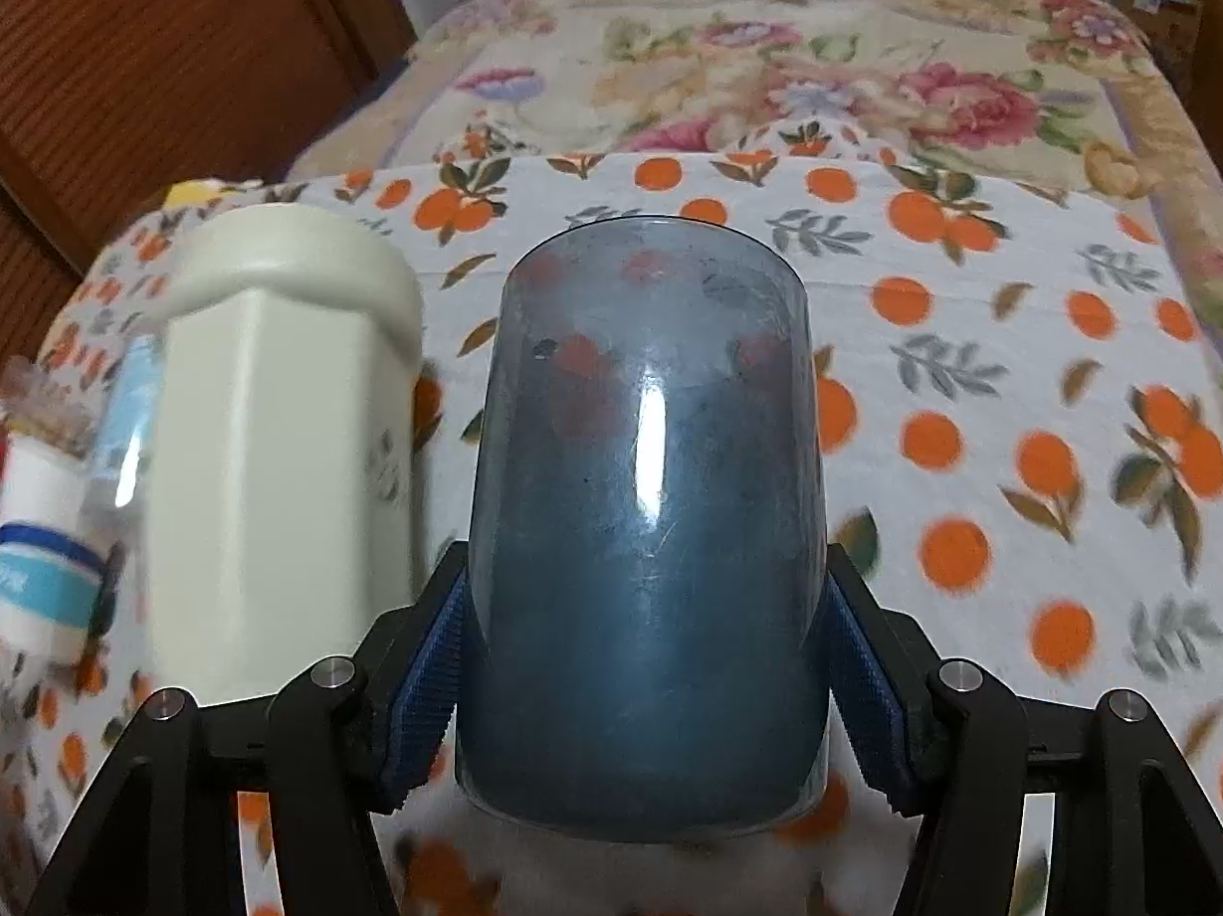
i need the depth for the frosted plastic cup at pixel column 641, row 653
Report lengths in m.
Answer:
The depth is 0.082 metres.
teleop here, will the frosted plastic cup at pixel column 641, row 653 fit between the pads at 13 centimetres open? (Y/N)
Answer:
Y
